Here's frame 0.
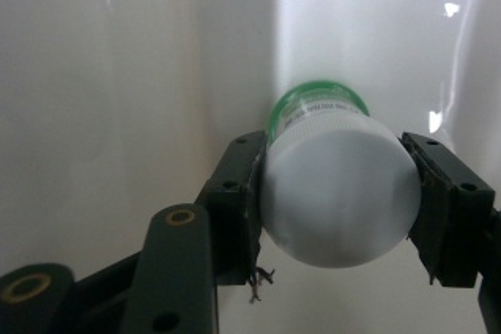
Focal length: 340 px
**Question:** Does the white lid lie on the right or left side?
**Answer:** Right.

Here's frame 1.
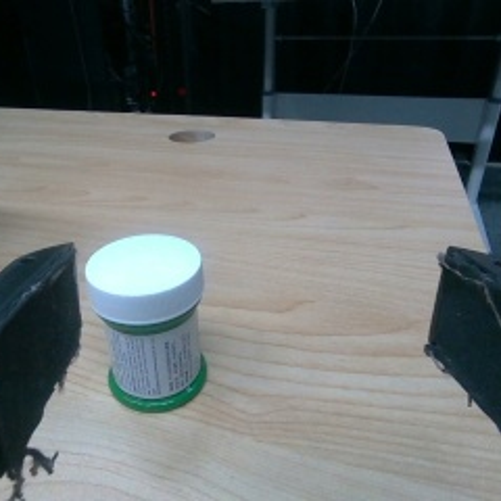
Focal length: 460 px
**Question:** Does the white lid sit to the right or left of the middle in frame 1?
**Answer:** Left.

